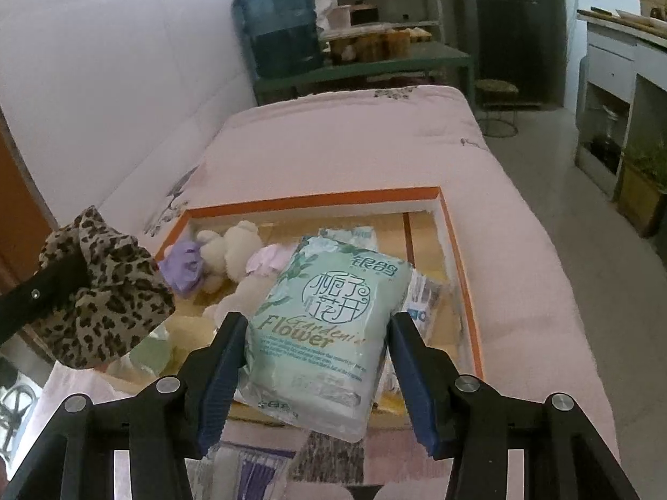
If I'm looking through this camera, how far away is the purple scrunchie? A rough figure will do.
Roughly 29 cm
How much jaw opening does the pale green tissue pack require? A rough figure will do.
Roughly 5 cm
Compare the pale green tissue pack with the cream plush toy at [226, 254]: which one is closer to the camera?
The pale green tissue pack
